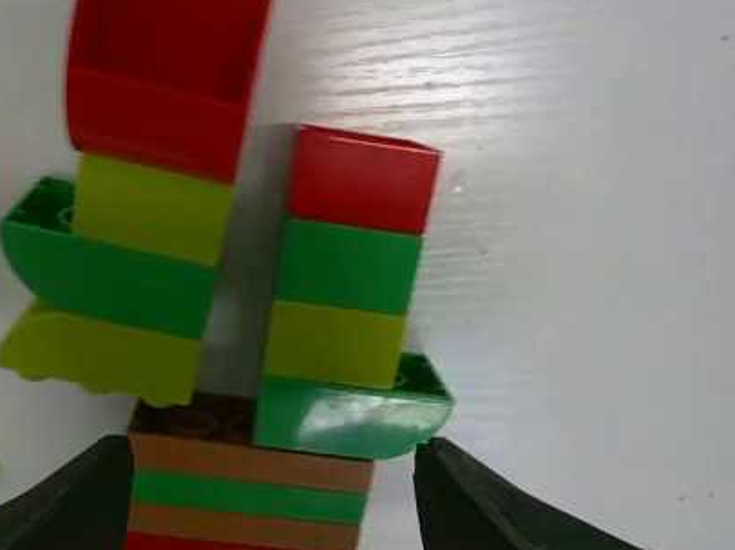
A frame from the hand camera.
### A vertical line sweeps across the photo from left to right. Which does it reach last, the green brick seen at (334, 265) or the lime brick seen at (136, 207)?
The green brick.

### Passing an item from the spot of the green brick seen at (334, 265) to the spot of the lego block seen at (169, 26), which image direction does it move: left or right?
Left.

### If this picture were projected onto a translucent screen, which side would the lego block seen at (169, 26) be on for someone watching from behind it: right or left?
Right.

